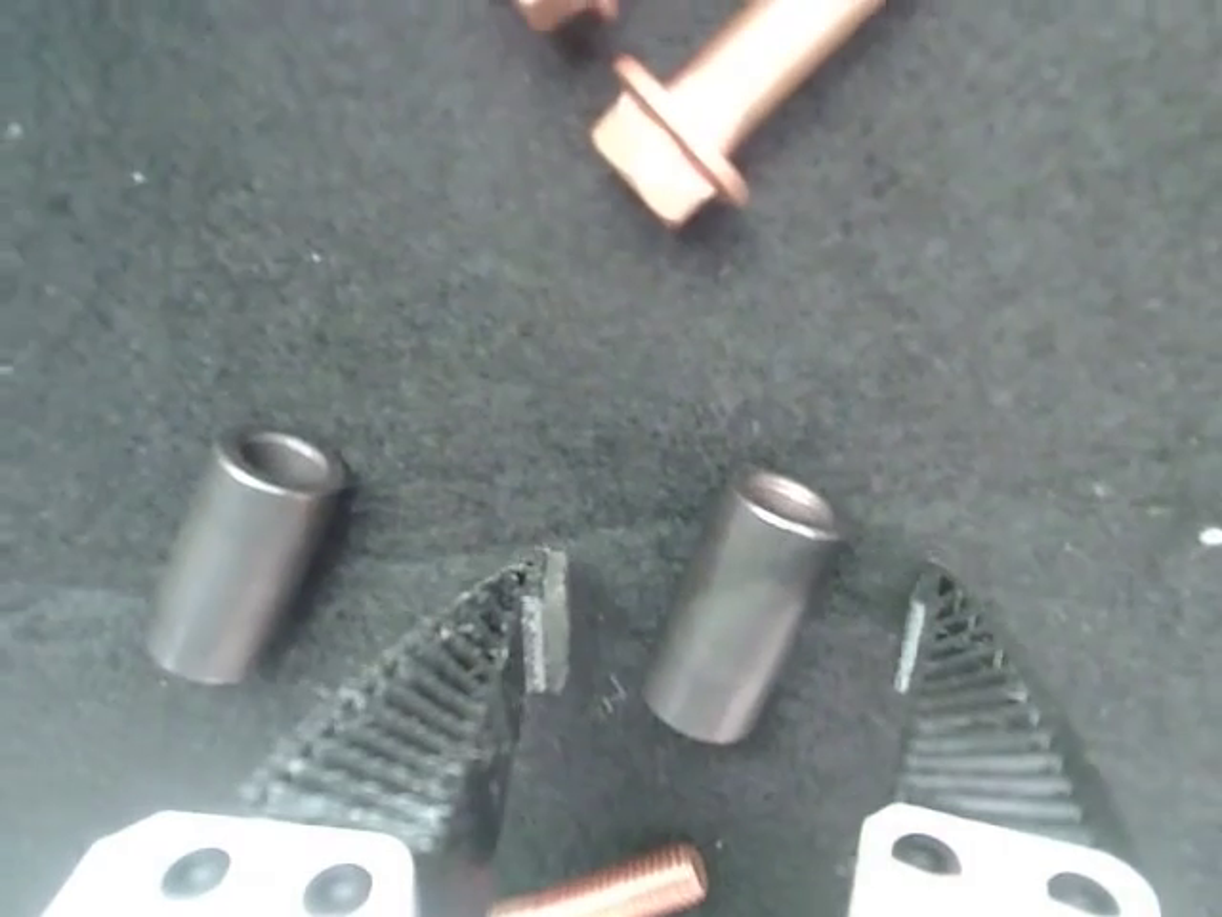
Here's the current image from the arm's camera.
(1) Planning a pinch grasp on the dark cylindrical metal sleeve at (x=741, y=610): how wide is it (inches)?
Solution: approximately 0.7 in
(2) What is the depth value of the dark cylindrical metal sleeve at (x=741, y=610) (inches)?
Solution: approximately 4.6 in
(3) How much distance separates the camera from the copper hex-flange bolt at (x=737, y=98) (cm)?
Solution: approximately 10.3 cm
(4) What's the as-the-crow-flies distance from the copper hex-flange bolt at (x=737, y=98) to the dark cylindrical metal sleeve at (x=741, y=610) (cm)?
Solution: approximately 6.5 cm
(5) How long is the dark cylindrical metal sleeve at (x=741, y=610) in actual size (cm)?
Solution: approximately 4.0 cm
